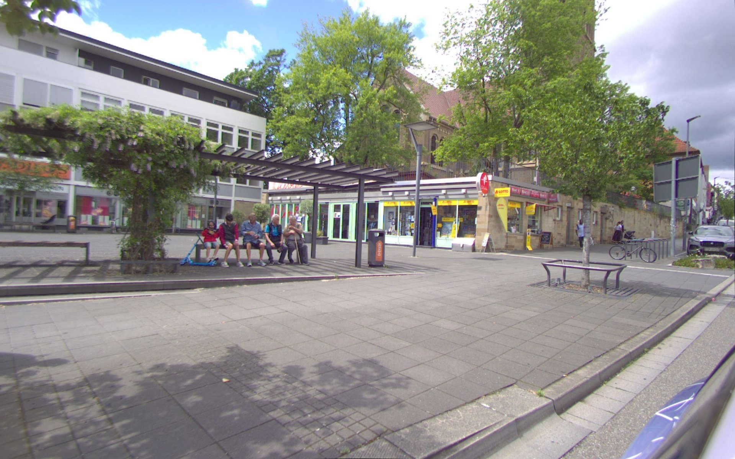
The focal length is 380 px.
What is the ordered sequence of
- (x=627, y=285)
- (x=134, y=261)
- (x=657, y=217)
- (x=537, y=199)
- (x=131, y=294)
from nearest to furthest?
1. (x=131, y=294)
2. (x=134, y=261)
3. (x=627, y=285)
4. (x=537, y=199)
5. (x=657, y=217)

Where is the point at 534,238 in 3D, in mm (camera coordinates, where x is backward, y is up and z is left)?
(-21168, -744, -9582)

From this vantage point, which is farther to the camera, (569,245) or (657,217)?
(657,217)

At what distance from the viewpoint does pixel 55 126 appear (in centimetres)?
666

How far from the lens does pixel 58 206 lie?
94.8ft

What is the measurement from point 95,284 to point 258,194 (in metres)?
31.7

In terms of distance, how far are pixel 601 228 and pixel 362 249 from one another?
930 inches

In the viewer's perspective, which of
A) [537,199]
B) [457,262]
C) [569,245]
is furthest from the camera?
[569,245]

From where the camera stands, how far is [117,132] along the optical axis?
6.82 m

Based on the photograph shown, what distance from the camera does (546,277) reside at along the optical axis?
9.83 meters

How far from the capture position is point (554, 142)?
8.53m

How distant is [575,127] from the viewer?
26.0 ft

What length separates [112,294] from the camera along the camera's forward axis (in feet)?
19.4

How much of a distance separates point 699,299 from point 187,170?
411 inches

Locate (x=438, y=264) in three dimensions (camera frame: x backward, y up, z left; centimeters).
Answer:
(-1216, -120, -243)

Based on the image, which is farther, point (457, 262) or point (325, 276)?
point (457, 262)

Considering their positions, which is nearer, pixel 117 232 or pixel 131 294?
pixel 131 294

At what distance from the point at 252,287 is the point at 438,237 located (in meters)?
15.1

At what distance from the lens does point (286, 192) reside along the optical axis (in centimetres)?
2970

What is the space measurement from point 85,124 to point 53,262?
3.68 meters

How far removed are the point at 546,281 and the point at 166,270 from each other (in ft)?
28.3

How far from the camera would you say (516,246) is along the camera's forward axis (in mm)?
20020

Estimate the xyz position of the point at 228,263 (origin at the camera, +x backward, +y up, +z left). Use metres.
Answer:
(-9.56, -0.94, 3.38)
